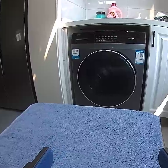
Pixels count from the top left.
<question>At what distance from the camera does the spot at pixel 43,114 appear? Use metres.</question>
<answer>I'd say 0.552 metres.</answer>
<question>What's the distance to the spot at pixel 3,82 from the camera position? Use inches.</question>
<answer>Its depth is about 60.0 inches.</answer>
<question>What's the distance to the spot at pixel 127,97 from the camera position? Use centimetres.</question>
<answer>103.6 centimetres from the camera.</answer>
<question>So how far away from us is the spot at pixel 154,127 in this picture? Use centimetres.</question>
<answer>The depth is 39.0 centimetres.</answer>
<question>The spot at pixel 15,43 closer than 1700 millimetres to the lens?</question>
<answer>Yes</answer>
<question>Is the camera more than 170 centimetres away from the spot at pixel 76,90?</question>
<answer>No</answer>
